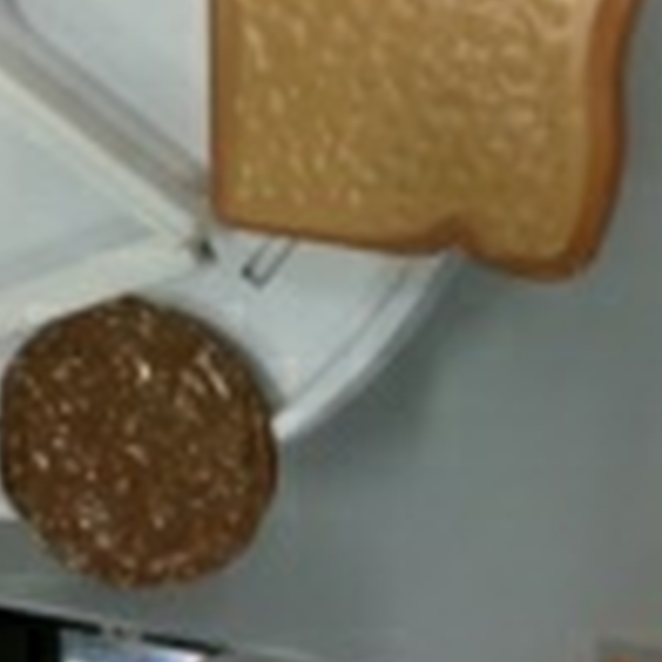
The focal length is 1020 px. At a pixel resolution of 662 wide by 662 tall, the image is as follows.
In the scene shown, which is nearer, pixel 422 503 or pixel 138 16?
pixel 138 16

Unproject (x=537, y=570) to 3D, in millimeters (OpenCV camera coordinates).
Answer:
(71, 82, 347)

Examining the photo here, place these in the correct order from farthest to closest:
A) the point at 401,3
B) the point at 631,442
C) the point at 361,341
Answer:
the point at 631,442
the point at 361,341
the point at 401,3

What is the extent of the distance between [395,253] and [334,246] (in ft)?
0.04

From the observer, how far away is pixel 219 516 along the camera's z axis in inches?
9.62

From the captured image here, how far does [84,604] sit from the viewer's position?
1.286 feet

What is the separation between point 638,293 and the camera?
30.6 cm

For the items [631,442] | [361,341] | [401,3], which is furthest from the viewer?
[631,442]

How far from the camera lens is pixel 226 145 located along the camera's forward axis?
21.2 cm

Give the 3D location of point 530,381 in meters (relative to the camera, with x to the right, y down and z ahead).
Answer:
(0.063, 0.016, 0.324)

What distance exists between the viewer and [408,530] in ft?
1.16

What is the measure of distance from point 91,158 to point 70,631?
39.3cm

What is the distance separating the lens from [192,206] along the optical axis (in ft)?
0.71

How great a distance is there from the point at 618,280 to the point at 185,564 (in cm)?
15.2

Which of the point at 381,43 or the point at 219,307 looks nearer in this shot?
the point at 381,43

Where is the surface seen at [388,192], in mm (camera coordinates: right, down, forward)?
(11, -27, 201)

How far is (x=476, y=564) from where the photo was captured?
351mm

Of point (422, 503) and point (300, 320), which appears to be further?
point (422, 503)

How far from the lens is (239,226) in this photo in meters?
0.22

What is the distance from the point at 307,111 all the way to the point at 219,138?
21mm

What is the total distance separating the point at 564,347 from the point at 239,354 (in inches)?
4.73

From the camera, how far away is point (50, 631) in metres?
0.55

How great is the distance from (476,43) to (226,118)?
0.176 feet
